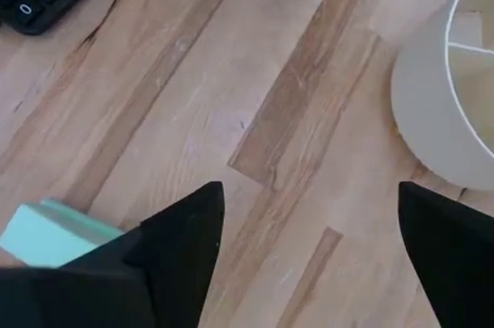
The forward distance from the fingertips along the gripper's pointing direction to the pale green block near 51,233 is 7 cm.
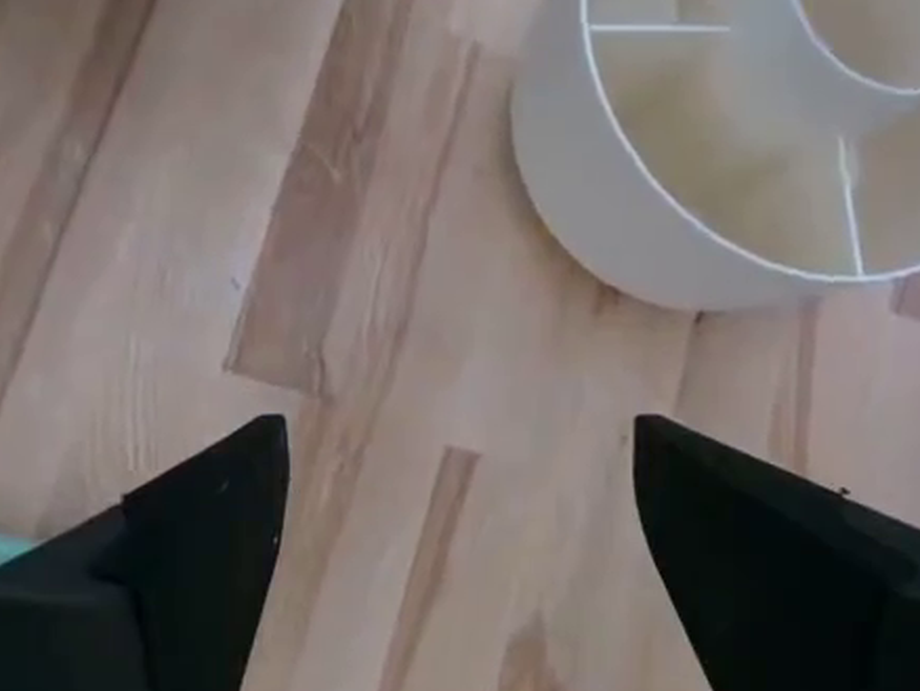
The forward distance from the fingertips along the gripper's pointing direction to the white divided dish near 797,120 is 10 cm.
